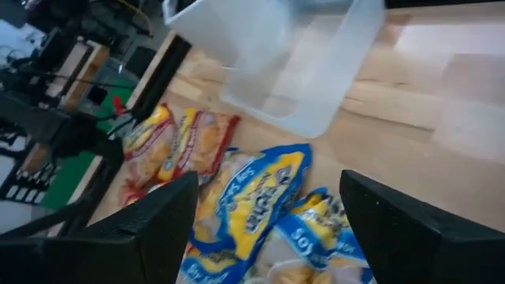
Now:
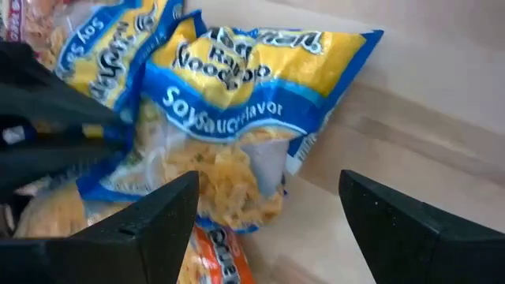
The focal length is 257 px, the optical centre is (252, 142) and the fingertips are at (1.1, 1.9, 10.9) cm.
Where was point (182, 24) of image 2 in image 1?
[314, 196]
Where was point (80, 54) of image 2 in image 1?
[237, 190]
